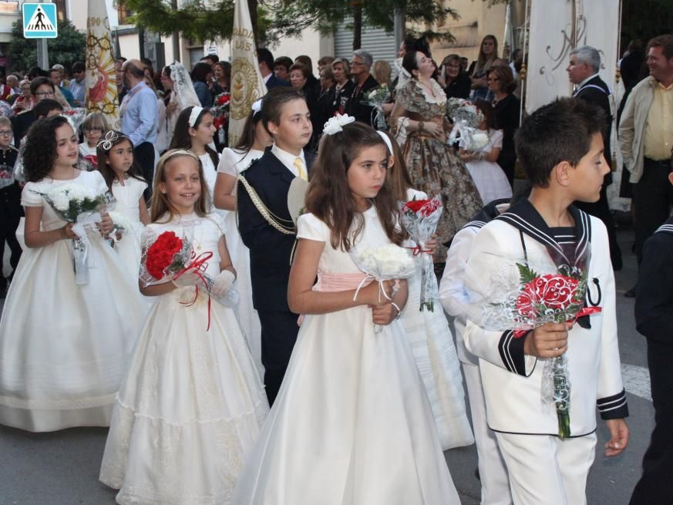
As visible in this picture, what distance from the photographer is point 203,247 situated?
5052 mm

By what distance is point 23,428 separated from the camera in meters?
5.89

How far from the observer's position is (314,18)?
14599 millimetres

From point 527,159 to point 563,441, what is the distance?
1.05 metres

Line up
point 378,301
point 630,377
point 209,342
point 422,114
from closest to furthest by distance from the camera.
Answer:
point 378,301
point 209,342
point 630,377
point 422,114

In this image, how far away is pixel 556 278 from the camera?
9.25 ft

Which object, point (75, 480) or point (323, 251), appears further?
point (75, 480)

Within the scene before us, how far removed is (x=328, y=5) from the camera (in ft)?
44.1

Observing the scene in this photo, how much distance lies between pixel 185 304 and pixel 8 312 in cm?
188

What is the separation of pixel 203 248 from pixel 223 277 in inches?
13.6

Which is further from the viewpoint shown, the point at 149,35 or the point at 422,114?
the point at 149,35

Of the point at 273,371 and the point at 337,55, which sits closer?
the point at 273,371

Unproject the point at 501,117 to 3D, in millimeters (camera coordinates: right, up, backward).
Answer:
(2017, 1650, -10921)

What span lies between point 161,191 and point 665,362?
2899 millimetres

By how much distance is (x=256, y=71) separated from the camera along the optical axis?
9856 mm

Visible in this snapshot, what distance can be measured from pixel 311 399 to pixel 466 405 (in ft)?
8.98

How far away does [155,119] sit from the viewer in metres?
11.3

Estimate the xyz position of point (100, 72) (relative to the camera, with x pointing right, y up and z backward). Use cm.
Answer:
(-284, 216, -1070)

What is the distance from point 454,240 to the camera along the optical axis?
159 inches

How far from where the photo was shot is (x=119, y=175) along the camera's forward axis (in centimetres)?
721

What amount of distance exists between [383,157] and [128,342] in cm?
291

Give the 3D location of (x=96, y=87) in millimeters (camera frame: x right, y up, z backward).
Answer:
(-2900, 1996, -10734)

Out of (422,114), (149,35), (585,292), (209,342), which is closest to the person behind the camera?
(585,292)
